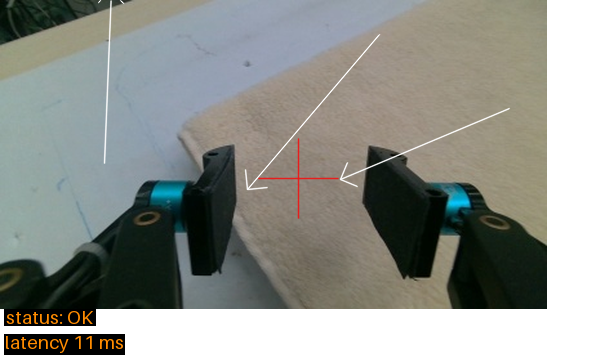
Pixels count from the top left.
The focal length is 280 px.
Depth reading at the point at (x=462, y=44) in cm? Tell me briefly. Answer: The point at (x=462, y=44) sits 19.5cm from the camera.
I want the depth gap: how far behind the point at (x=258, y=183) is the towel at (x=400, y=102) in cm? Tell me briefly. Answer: Relative to the point at (x=258, y=183), the towel at (x=400, y=102) is further back by 2.6cm.
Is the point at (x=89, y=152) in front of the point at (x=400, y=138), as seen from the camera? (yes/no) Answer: No.
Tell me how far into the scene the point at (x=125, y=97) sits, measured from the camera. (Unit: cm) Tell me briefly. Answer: Measured from the camera, the point at (x=125, y=97) is 20.4cm away.
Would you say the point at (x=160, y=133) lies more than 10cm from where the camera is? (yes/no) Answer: Yes.
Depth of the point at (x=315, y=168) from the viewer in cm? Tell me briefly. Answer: The camera is separated from the point at (x=315, y=168) by 14.6cm.
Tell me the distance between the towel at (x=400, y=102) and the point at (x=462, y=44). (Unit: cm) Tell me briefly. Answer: The point at (x=462, y=44) lies at a distance from the towel at (x=400, y=102) of about 7.8cm.
